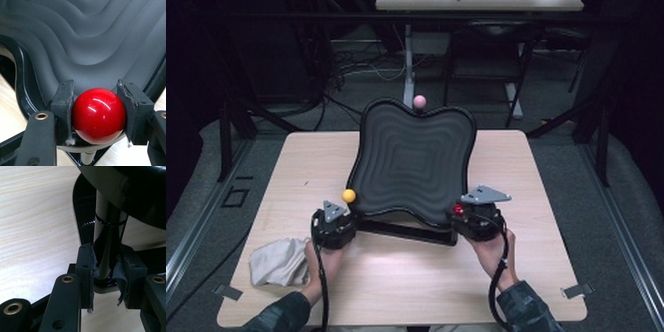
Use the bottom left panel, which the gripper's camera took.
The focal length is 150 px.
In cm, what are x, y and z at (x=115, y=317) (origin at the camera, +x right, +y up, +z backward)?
(2.6, -5.5, -11.7)

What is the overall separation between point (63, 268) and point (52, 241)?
0.118 feet

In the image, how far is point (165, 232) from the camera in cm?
16.4

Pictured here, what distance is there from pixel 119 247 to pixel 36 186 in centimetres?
17.7

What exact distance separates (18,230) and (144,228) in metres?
0.142

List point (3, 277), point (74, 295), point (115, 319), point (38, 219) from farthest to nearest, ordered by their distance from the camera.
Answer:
point (38, 219)
point (3, 277)
point (115, 319)
point (74, 295)

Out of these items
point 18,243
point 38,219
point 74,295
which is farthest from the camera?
point 38,219

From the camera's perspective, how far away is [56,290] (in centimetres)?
6.5

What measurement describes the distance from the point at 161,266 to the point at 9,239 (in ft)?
0.506

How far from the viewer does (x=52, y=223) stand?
17.8 cm

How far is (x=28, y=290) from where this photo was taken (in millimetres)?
133

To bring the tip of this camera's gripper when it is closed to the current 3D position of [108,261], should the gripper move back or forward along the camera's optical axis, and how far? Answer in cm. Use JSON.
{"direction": "back", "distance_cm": 2.0}

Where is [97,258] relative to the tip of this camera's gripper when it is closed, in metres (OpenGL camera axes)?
(-0.007, 0.002, 0.018)

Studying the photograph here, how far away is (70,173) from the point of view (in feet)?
0.792

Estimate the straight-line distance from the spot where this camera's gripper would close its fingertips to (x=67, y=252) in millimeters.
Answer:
52

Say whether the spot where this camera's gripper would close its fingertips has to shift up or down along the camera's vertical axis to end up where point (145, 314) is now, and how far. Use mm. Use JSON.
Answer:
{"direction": "down", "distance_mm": 24}

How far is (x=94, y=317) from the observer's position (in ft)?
0.387

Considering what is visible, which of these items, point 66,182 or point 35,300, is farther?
point 66,182

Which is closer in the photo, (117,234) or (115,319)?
(117,234)

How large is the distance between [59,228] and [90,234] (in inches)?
1.68

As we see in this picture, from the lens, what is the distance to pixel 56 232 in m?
0.170

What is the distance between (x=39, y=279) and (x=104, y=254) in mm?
75

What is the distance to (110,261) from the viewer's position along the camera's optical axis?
94 millimetres

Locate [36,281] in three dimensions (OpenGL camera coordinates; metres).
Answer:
(-0.041, -0.029, -0.137)

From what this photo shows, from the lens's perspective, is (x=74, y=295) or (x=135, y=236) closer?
(x=74, y=295)

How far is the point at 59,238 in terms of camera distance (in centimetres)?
16.5

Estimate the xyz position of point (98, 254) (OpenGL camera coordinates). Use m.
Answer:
(0.010, -0.004, -0.093)
